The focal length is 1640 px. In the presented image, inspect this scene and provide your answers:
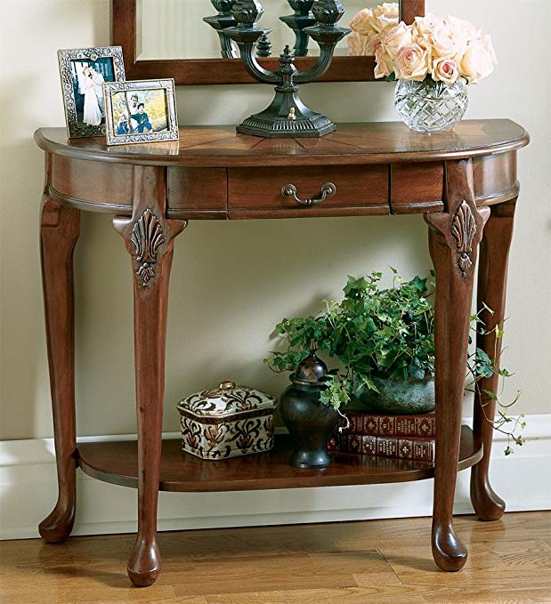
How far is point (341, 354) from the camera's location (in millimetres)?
3996

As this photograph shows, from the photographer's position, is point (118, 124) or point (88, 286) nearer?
point (118, 124)

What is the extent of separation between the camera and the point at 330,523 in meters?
4.35

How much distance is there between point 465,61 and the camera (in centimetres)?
356

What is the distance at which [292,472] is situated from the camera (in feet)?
12.7

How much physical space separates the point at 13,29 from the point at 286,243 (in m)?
0.88

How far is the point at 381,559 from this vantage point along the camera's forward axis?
4.01 m

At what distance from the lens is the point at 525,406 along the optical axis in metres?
4.51

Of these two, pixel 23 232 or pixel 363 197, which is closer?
pixel 363 197

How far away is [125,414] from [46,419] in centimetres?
20

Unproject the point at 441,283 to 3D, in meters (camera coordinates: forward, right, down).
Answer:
(3.61, 0.37, -0.04)

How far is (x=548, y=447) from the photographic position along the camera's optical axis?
448 cm

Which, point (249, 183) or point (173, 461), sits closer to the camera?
point (249, 183)

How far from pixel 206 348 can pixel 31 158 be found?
679mm

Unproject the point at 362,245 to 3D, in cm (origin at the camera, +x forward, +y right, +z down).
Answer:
(427, 23, -15)

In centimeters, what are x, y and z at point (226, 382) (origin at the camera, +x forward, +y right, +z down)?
(405, -12, 20)

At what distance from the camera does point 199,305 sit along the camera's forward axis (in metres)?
4.23

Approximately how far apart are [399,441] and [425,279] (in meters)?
0.47

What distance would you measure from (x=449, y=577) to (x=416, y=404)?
43 centimetres

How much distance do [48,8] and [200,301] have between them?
0.84 metres

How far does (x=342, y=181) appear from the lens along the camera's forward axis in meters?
3.40
